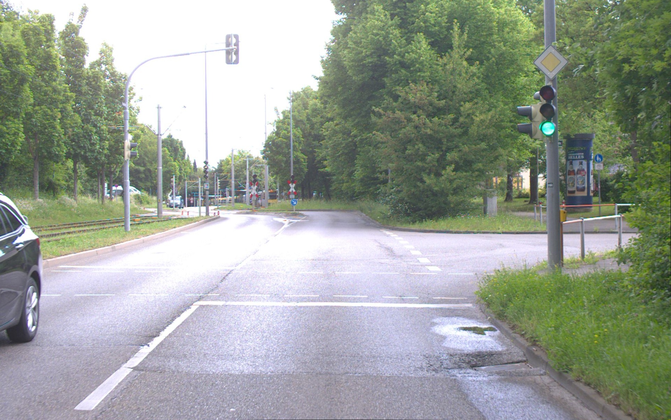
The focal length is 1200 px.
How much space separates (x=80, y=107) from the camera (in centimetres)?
6694

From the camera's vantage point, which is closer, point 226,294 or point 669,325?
point 669,325

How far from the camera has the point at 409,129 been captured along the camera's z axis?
53.9 metres

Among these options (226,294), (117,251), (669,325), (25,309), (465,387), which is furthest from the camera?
(117,251)

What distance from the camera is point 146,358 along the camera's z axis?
10.6 meters

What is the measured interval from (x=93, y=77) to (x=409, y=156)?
29208 mm

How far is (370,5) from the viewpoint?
61.6m

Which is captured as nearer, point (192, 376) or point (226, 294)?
point (192, 376)

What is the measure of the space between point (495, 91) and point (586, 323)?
43.0 metres

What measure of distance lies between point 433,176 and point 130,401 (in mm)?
44694

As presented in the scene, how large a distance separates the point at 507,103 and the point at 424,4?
6.09 m

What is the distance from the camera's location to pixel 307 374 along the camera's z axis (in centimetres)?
988

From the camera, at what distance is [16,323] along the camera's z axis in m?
11.2

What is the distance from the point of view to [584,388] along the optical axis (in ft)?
29.0

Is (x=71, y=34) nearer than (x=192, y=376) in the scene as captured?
No

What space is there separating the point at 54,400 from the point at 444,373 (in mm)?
3344

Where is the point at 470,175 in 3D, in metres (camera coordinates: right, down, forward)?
(5.98, -1.30, 52.11)

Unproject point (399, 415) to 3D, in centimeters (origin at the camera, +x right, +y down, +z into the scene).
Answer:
(46, 143, 822)

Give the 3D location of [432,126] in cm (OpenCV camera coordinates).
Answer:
(439, -347, 5278)

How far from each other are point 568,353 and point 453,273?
12544mm

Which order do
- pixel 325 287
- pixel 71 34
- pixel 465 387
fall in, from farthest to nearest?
pixel 71 34
pixel 325 287
pixel 465 387

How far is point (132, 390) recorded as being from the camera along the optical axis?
9129mm

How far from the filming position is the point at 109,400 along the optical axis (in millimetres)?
8531
